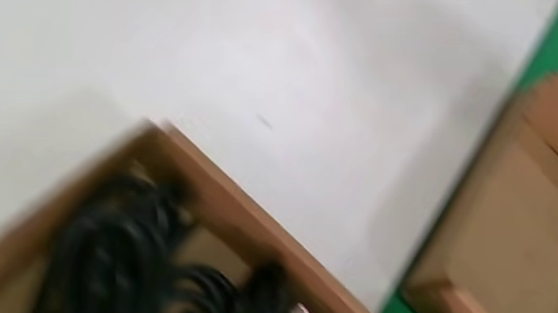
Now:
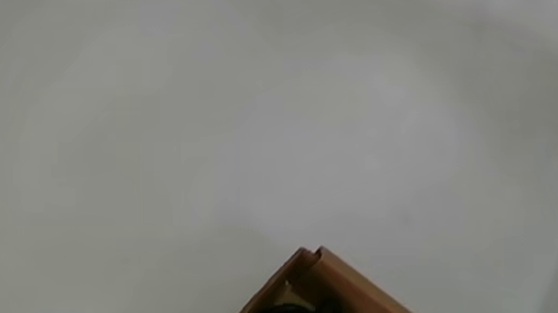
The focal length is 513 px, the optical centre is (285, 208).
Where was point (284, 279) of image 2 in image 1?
[132, 156]
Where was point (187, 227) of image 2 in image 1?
[38, 96]
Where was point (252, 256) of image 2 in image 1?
[105, 133]
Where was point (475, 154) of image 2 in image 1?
[337, 72]
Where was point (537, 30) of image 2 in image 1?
out of view
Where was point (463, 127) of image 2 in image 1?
[331, 44]
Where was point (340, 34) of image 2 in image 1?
out of view
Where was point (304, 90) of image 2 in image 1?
out of view
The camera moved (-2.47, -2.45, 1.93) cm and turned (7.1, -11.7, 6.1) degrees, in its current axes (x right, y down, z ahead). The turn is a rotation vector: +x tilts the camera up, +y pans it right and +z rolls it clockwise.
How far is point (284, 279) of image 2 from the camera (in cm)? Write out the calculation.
In image 1: (132, 156)
Lens distortion: small
Without the rotation = (132, 156) rotated by (-7.1, 11.7, -6.1) degrees = (240, 231)
Shift in y = 231 - 279 = -48 px
Pixels from centre = 231 - 208 = 23 px
Depth = (focal length * move down - pixels from centre * move ahead) / shift = (513 * (-2.45) - 23 * 1.93) / (-48) = (-1256.85 - 44.39) / (-48) = -1301.24 / (-48) = 27.1 cm
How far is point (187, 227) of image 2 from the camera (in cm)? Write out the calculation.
In image 1: (38, 96)
Lens distortion: small
Without the rotation = (38, 96) rotated by (-7.1, 11.7, -6.1) degrees = (154, 186)
Shift in y = 186 - 227 = -41 px
Pixels from centre = 186 - 208 = -22 px
Depth = (focal length * move down - pixels from centre * move ahead) / shift = (513 * (-2.45) - (-22) * 1.93) / (-41) = (-1256.85 - (-42.46)) / (-41) = -1214.39 / (-41) = 29.6 cm
